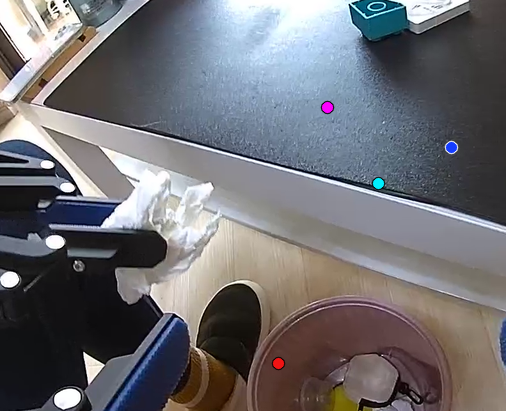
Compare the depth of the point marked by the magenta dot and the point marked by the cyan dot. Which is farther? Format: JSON {"estimate": "point marked by the magenta dot"}
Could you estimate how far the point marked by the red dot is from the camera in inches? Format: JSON {"estimate_in": 17.0}
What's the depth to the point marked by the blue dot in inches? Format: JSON {"estimate_in": 7.1}
